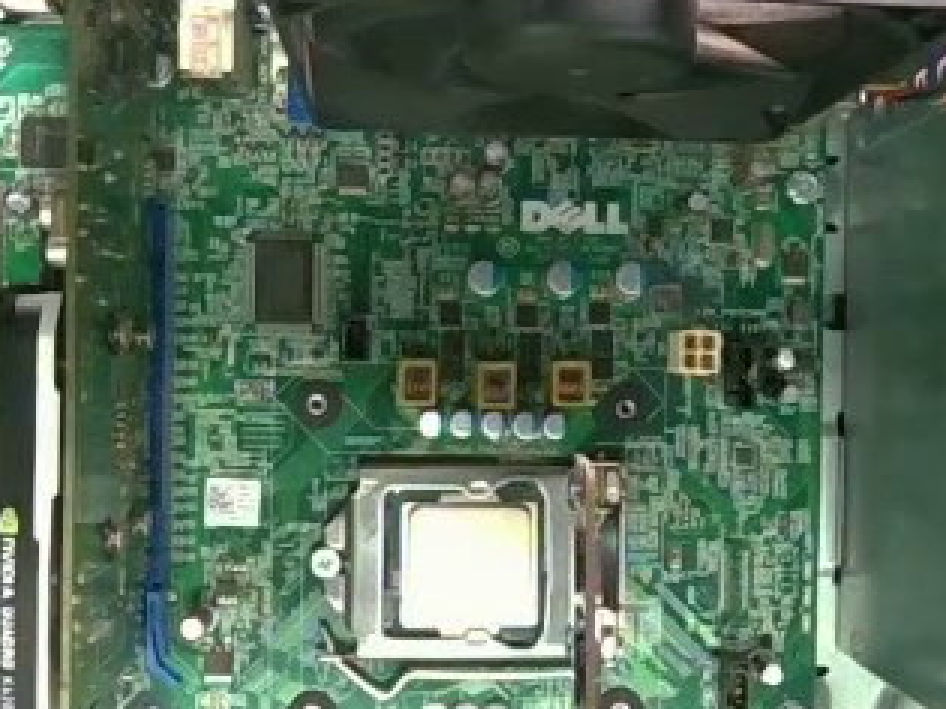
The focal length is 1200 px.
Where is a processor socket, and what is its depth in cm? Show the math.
Pixel: (454, 575)
Opposite edges: (450, 467), (450, 662)
Apparent span = 662 − 467 = 195 px
Actual span ≈ 4.7 cm
Depth = focal length × actual span / apparent span = 1200 × 4.7 / 195 = 28.9 cm
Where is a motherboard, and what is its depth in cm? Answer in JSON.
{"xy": [202, 401], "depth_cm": 28.6}
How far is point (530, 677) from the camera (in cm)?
29.0
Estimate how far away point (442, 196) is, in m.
0.290
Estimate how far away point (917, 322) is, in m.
0.264
